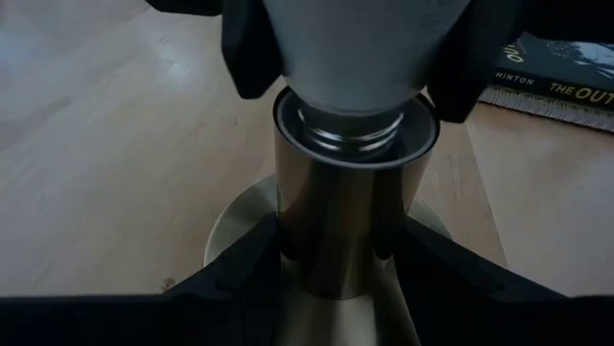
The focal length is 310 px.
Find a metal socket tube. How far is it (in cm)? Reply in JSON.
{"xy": [343, 197], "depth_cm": 7.2}
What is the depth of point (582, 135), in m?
0.24
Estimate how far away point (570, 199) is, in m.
0.19
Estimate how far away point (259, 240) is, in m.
0.08
